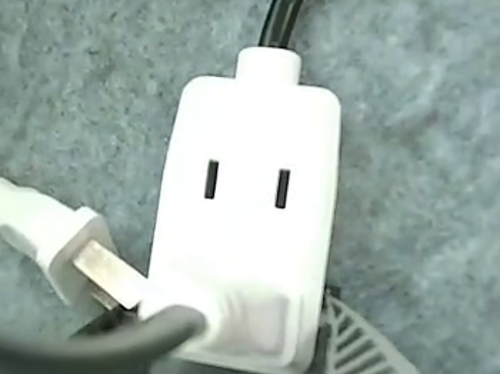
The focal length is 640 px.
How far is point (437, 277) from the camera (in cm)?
11.9
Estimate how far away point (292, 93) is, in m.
0.108
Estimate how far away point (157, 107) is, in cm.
13.3
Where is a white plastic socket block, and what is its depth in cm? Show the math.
Position in the image: (253, 159)
Endpoints: (222, 366), (273, 49)
Apparent size = sqrt((273 - 222)**2 + (366 - 49)**2) = 321 px
True size ~ 5.6 cm
Depth = focal length * true size / apparent size = 640 * 5.6 / 321 = 11.2 cm
